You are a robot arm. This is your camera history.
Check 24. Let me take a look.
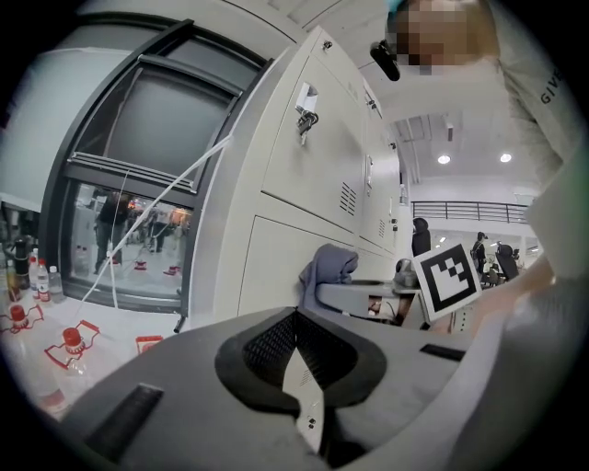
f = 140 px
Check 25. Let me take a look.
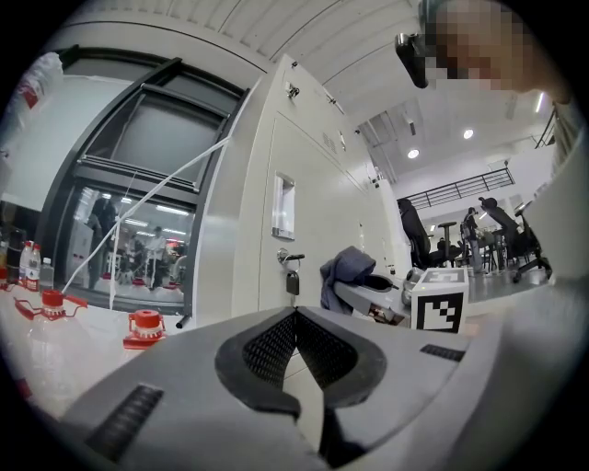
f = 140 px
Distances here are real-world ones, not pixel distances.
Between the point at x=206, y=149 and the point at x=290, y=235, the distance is 1133 millimeters.
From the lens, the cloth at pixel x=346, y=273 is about 193 millimeters away.
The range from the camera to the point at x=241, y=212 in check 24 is 149 millimeters.
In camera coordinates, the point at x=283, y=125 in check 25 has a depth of 253 millimeters.
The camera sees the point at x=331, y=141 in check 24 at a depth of 252 millimeters.
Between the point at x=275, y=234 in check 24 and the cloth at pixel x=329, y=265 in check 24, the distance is 82 millimeters.
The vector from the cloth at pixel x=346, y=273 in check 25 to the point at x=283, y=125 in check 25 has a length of 315 millimeters.
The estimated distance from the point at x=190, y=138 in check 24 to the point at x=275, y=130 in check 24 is 889 millimeters.
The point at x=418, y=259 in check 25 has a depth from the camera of 1410 millimeters.
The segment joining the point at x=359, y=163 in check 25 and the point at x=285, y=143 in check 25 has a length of 540 millimeters.
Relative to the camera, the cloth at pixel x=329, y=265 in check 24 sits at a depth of 174 millimeters.
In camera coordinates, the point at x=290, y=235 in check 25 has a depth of 201 millimeters.
